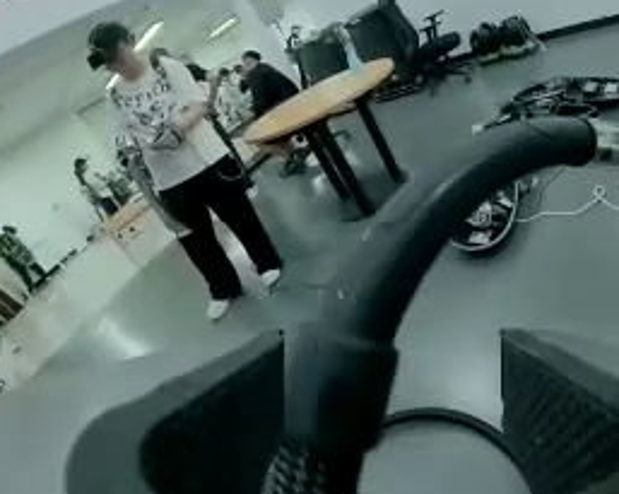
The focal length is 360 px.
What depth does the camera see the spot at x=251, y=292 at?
2.29 meters

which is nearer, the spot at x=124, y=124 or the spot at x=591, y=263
The spot at x=591, y=263

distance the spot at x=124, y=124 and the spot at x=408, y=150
1.93 meters

